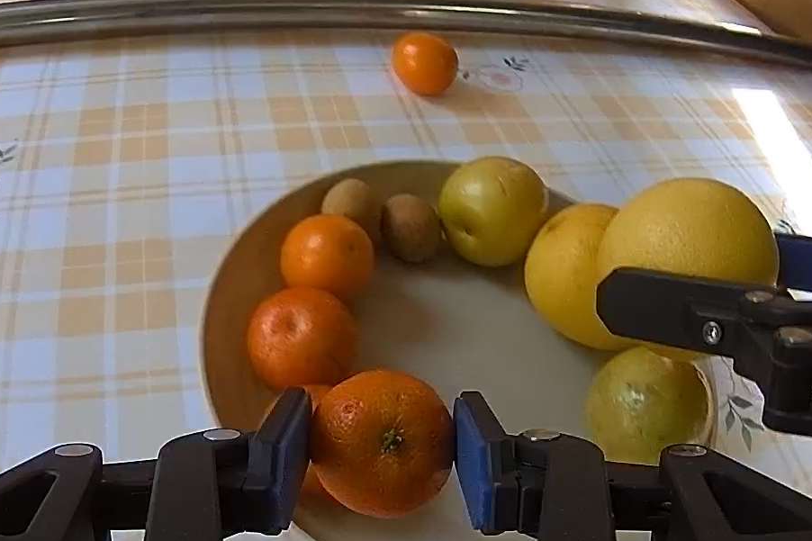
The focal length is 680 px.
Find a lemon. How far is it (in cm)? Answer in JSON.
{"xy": [563, 275], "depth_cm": 24.6}
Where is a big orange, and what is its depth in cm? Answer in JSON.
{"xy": [383, 443], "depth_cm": 13.3}
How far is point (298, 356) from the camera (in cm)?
21.8
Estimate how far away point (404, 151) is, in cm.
35.3
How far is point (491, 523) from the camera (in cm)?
10.2
